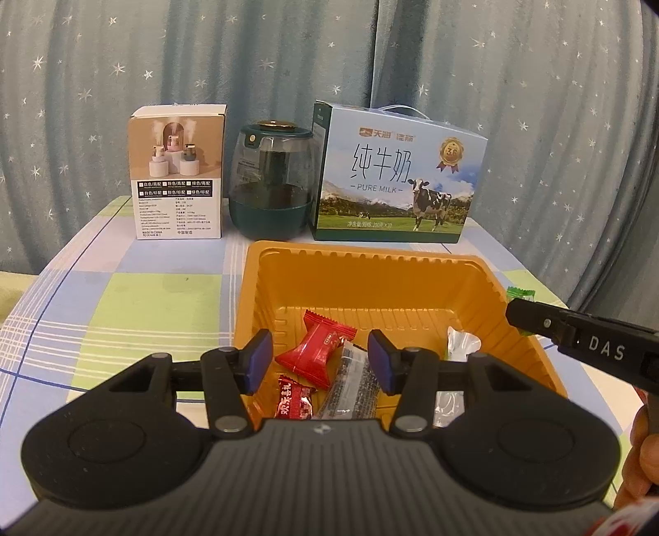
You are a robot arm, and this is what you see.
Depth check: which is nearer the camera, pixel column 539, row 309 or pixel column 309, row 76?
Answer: pixel column 539, row 309
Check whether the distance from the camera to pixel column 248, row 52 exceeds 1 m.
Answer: No.
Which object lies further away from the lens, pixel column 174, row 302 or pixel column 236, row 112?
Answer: pixel column 236, row 112
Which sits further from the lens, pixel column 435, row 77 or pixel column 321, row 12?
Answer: pixel column 435, row 77
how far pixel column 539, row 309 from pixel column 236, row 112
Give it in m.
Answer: 0.631
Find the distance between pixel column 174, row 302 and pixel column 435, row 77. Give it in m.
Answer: 0.633
